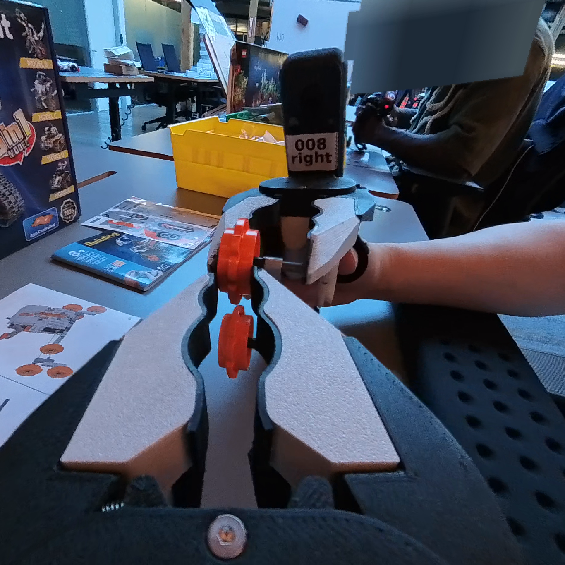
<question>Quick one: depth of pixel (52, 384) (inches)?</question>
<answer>About 8.1 in.</answer>
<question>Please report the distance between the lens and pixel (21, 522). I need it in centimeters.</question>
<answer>Close to 4.7 cm.</answer>
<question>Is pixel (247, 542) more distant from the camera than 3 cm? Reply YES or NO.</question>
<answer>YES</answer>
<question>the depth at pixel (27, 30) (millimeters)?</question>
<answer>Around 305 mm.</answer>
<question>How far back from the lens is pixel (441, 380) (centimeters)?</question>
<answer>Estimated at 26.4 cm.</answer>
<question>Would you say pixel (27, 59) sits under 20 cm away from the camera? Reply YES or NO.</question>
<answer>NO</answer>
